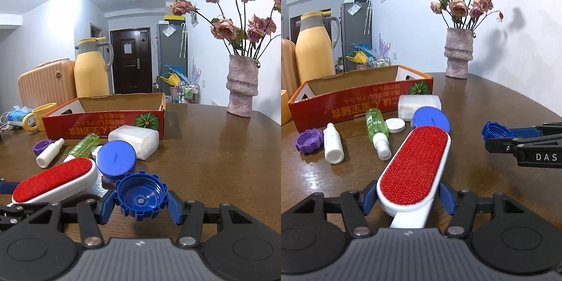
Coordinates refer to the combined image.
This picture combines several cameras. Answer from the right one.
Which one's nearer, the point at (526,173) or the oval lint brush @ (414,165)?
Of the two, the point at (526,173) and the oval lint brush @ (414,165), the one nearest the camera is the oval lint brush @ (414,165).

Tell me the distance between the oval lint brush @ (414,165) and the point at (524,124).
The distance of the oval lint brush @ (414,165) from the point at (524,124) is about 362 millimetres.

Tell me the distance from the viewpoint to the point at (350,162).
The distance between the lens and the point at (350,162) is 218 millimetres.

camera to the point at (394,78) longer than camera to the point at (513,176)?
yep

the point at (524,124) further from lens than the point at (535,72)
nope

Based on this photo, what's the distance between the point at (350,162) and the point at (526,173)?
Taking depth into account, the point at (350,162) and the point at (526,173) are 276 millimetres apart.

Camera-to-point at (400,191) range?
The point at (400,191) sits 126 millimetres from the camera.

